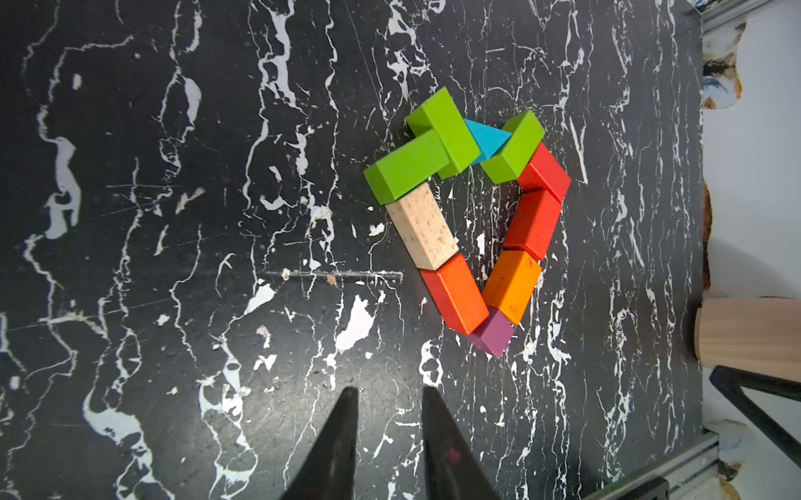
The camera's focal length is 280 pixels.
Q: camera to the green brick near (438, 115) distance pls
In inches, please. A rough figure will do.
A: 9
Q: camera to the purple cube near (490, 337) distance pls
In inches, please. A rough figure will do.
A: 10
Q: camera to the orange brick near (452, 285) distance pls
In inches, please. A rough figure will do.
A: 9
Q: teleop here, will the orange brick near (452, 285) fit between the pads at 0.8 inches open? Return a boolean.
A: False
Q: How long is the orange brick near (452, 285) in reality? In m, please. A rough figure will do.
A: 0.06
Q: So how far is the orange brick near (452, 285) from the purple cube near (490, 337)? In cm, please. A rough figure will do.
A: 6
